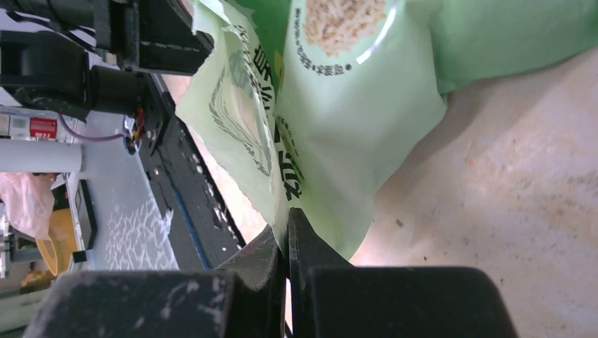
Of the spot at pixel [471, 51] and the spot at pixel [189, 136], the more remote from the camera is the spot at pixel [189, 136].
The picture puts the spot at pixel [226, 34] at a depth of 14.7 cm.
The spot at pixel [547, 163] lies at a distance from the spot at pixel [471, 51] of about 5.9 cm.
